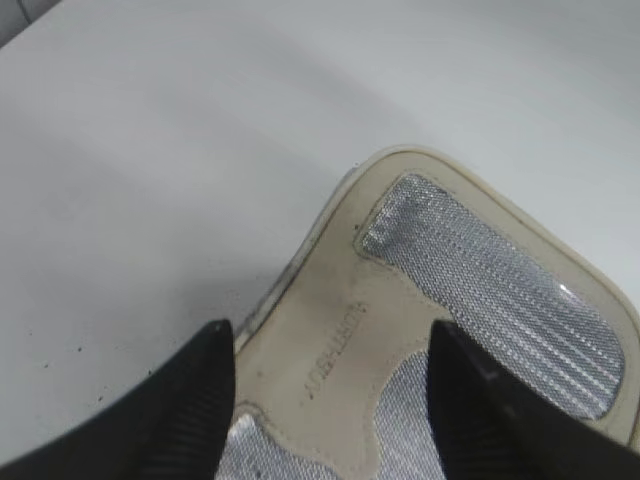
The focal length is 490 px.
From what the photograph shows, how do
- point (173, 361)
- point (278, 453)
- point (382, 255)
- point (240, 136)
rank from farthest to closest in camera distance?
point (240, 136) > point (382, 255) > point (278, 453) > point (173, 361)

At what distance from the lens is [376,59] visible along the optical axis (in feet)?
1.346

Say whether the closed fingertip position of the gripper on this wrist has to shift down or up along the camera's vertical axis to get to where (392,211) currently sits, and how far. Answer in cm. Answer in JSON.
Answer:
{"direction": "up", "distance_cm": 3.7}

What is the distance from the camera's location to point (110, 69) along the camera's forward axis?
1.205 feet

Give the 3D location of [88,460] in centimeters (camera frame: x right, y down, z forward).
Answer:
(-3.0, 3.1, 6.5)

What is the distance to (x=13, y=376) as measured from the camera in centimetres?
28.2

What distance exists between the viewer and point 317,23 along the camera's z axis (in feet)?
1.361

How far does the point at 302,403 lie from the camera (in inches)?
6.63

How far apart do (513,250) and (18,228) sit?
0.959 feet

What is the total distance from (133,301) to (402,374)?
196 mm

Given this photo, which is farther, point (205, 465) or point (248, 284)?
point (248, 284)

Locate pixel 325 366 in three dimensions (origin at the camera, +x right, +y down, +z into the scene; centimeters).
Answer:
(0.2, 5.0, 17.4)

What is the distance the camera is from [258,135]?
0.366 metres

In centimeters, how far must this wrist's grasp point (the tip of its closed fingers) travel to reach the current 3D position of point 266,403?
5.8

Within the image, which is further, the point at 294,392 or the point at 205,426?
the point at 294,392

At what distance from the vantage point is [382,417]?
6.71 inches

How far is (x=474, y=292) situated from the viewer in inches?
7.41

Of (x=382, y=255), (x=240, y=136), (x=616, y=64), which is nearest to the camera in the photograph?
(x=382, y=255)

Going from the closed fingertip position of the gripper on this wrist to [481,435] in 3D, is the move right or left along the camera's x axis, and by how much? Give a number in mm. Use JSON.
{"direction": "right", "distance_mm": 26}

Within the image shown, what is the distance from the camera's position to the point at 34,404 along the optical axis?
279 millimetres

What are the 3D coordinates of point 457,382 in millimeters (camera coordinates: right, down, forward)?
(27, 31, 97)

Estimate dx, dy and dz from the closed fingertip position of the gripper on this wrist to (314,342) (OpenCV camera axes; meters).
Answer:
(-0.004, 0.011, 0.055)

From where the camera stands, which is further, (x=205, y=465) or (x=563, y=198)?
(x=563, y=198)

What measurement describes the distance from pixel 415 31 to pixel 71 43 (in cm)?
27.6

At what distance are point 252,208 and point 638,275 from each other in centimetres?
29.0

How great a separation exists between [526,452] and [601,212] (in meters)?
0.374
